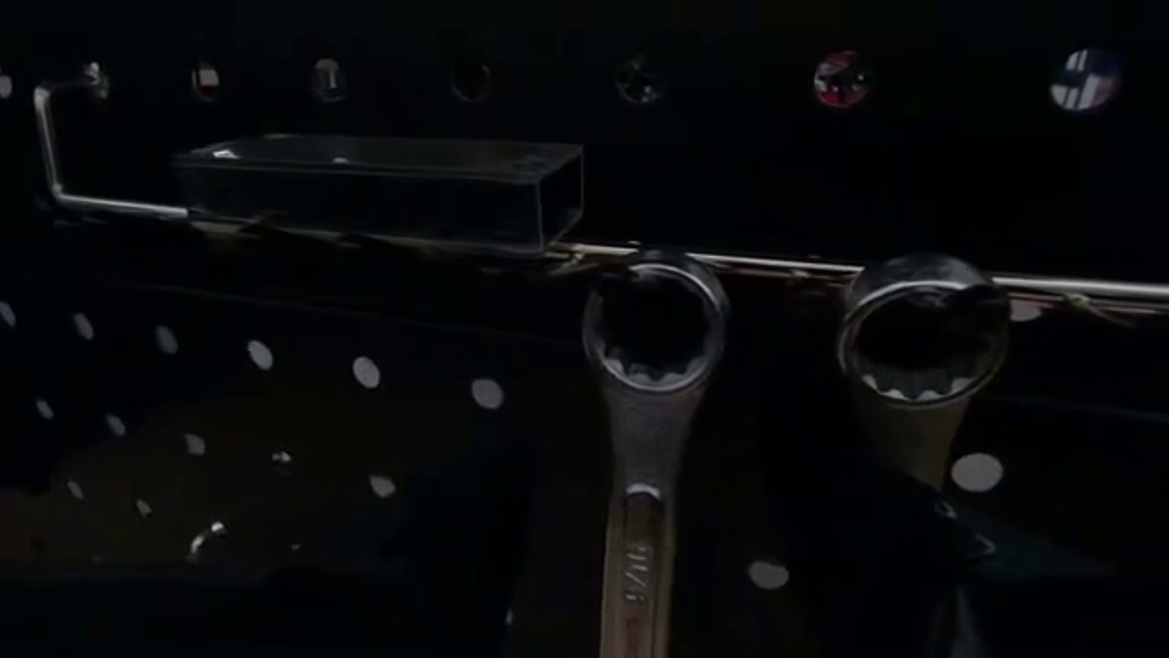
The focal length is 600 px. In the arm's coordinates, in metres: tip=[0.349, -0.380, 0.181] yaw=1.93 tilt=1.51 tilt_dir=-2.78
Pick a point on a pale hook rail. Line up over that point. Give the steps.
Pale hook rail: pixel (768, 267)
Spot straight below the gripper: (647, 431)
Gap right in the image ~ 0.018 m
Gap up in the image ~ -0.005 m (as if seen from straight overhead; perspective puts the point's pixel above the landing spot)
Image right, in the arm's axes = (cos(yaw), sin(yaw)) = (cos(1.93), sin(1.93)) = (-0.352, 0.936)
Image up, in the arm's axes = (-sin(yaw), cos(yaw)) = (-0.936, -0.352)
Move = gap right * image right + gap up * image up = 0.018 * (-0.352, 0.936) + (-0.005) * (-0.936, -0.352) = (-0.002, 0.019) m
Target = tip + move = (0.349, -0.380) + (-0.002, 0.019) = (0.347, -0.361) m
Distance to move = sqrt((-0.002)**2 + 0.019**2) = 0.019 m
Lined up before moving (within 0.02 m)? 0.019 < 0.02, so yes
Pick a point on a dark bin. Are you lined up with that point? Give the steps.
Dark bin: pixel (375, 183)
Spot straight below the gripper: (647, 431)
Gap right in the image ~ -0.041 m
Gap up in the image ~ 0.002 m
Image right, in the arm's axes = (cos(yaw), sin(yaw)) = (cos(1.93), sin(1.93)) = (-0.352, 0.936)
Image up, in the arm's axes = (-sin(yaw), cos(yaw)) = (-0.936, -0.352)
Move = gap right * image right + gap up * image up = -0.041 * (-0.352, 0.936) + 0.002 * (-0.936, -0.352) = (0.013, -0.039) m
Target = tip + move = (0.349, -0.380) + (0.013, -0.039) = (0.362, -0.419) m
Distance to move = sqrt(0.013**2 + (-0.039)**2) = 0.041 m
Lined up (within 0.02 m)? 0.041 >= 0.02, so no
